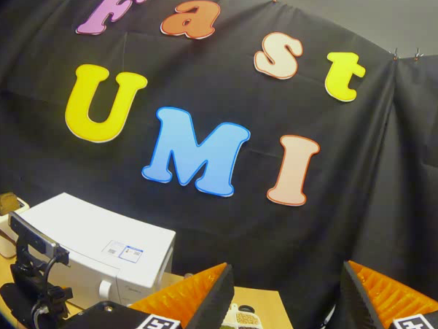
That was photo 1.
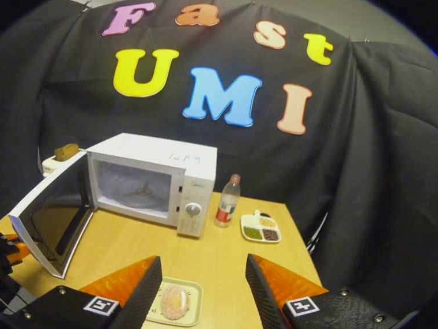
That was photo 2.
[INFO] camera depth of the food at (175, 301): 29 cm.
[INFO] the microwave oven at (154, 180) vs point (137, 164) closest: Point (137, 164).
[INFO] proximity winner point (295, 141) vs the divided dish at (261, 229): The divided dish at (261, 229).
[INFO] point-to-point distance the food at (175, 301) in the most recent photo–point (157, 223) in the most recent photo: 33 cm.
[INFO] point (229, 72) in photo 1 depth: 79 cm.
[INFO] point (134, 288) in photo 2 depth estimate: 8 cm.
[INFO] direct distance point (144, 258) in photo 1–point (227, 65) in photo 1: 74 cm.
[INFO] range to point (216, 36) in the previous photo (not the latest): 78 cm.
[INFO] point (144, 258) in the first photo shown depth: 50 cm.
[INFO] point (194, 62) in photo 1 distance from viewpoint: 78 cm.
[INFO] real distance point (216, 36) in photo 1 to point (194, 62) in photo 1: 15 cm.
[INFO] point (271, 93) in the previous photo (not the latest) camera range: 81 cm.
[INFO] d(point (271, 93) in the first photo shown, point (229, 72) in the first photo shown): 18 cm.
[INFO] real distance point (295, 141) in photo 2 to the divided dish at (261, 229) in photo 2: 53 cm.
